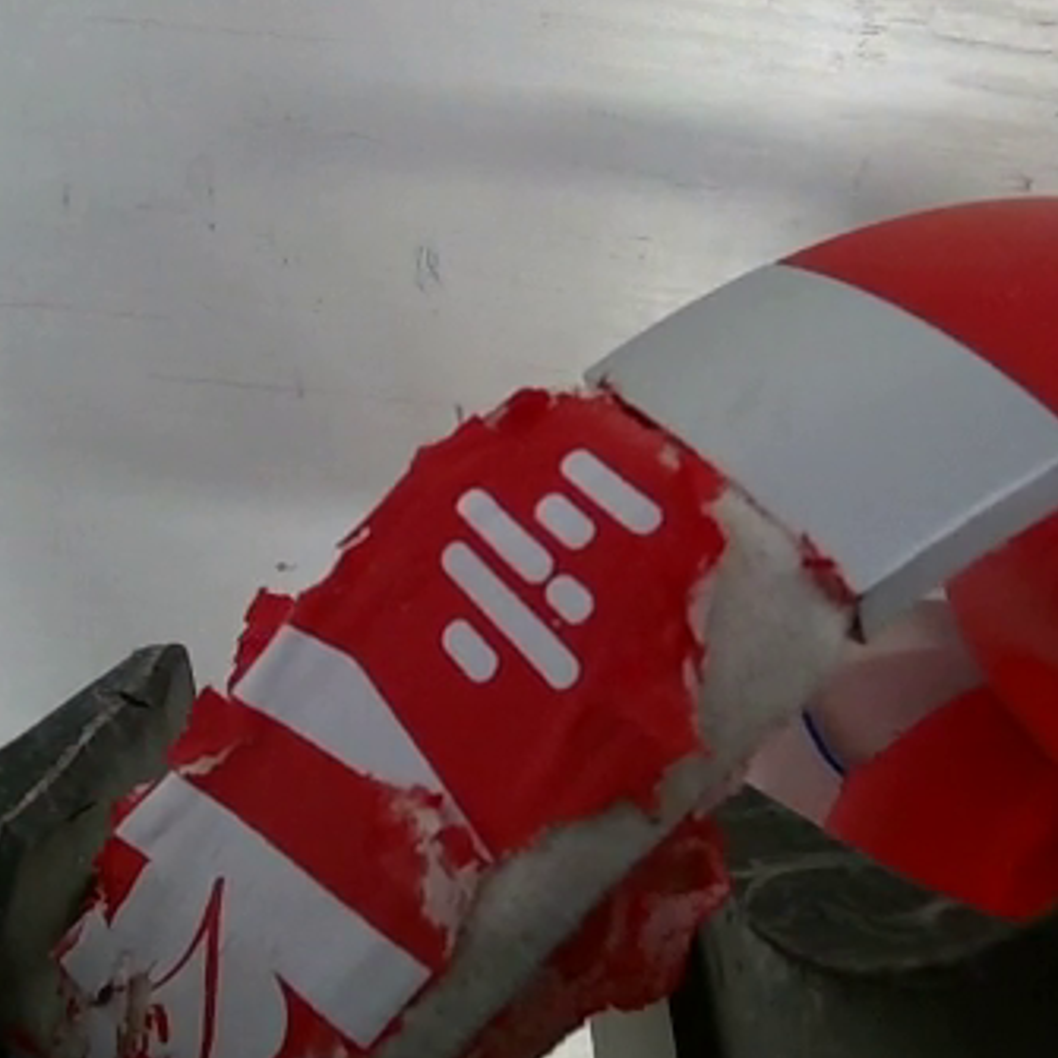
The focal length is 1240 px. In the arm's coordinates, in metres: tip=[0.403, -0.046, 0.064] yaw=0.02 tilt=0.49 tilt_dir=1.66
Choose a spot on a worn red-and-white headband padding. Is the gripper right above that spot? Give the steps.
Worn red-and-white headband padding: pixel (415, 851)
Going straight down, the gripper lands at: (400, 544)
Error right in the picture ≈ 0.009 m
Error up in the picture ≈ 0.029 m (as if seen from straight overhead; perspective puts the point's pixel below the landing spot)
Picture right, in the arm's axes = (cos(yaw), sin(yaw)) = (cos(0.02), sin(0.02)) = (1.000, 0.020)
Picture up, in the arm's axes = (-sin(yaw), cos(yaw)) = (-0.020, 1.000)
Move = error right * picture right + error up * picture up = 0.009 * (1.000, 0.020) + 0.029 * (-0.020, 1.000) = (0.008, 0.029) m
Goal = tip + move = (0.403, -0.046) + (0.008, 0.029) = (0.411, -0.017) m
Distance to move = sqrt(0.008^2 + 0.029^2) = 0.030 m
Lined up (within 0.02 m)? 0.030 >= 0.02, so no
